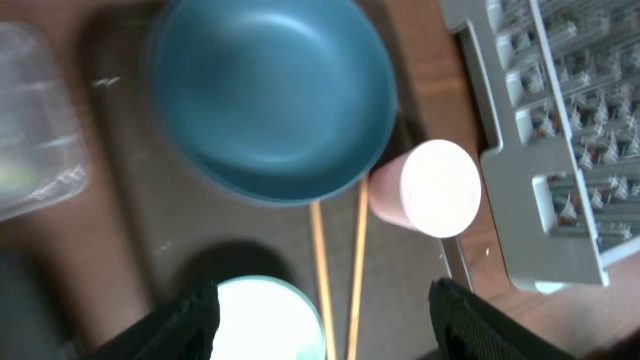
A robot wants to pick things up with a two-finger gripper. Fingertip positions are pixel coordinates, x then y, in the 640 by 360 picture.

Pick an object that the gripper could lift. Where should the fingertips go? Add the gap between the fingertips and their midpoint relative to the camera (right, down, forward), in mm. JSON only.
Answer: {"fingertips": [[412, 140], [423, 240]], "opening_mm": 90, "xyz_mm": [86, 9, 291]}

